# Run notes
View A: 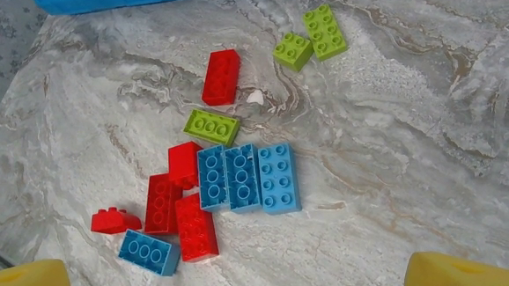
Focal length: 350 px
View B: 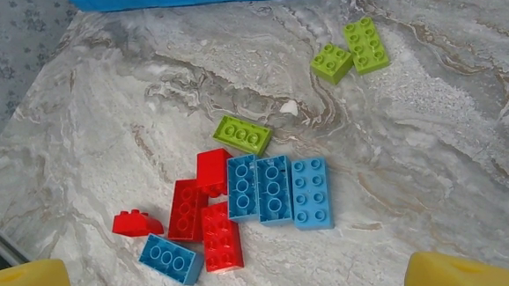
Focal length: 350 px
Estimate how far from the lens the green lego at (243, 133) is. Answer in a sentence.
I'd say 383 mm.
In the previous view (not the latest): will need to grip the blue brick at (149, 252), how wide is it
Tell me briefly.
About 31 mm across.
